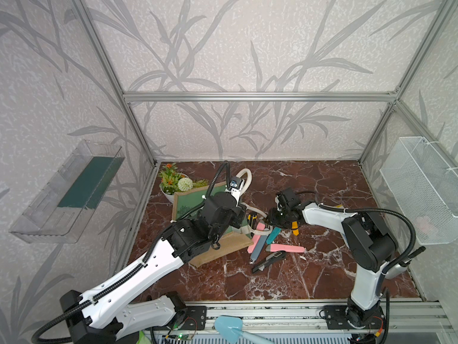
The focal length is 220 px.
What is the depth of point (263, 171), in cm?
118.6
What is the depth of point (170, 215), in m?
1.017
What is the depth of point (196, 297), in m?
0.798
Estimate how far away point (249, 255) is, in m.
0.891
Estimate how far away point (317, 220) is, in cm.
66.0
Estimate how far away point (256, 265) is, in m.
0.862
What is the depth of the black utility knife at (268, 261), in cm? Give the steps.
Edges: (251, 271), (284, 251)
Real span ~ 15.3 cm
Span in pixels = sqrt((284 - 251)**2 + (271 - 251)**2) = 39 px
Distance from the camera = focal length * real span / span in pixels = 220 * 15.3 / 39 = 86.3 cm
